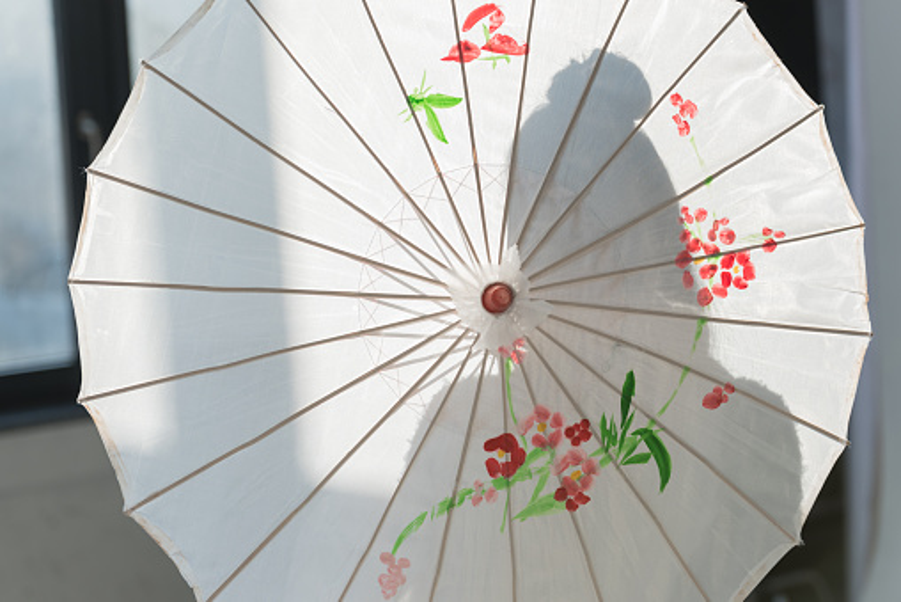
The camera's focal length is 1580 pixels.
how long the umbrella rib located at (x=254, y=290) in real life
1) 0.14 meters
2) 0.62 meters
3) 0.38 meters
4) 0.23 meters
3
camera to the umbrella rib located at (x=254, y=290) distance pls
1) 4.69 meters
2) 2.73 meters
3) 0.92 meters
4) 1.59 meters
4
